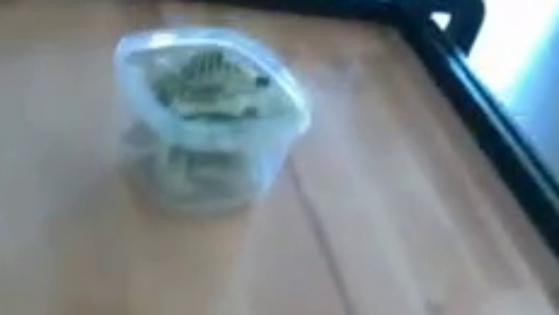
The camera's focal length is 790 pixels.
Prompt: Find the true width of the round container. Measure in cm. A rough figure will do. Answer in a sentence.
Response: Measured across, the round container comes to 9 cm.

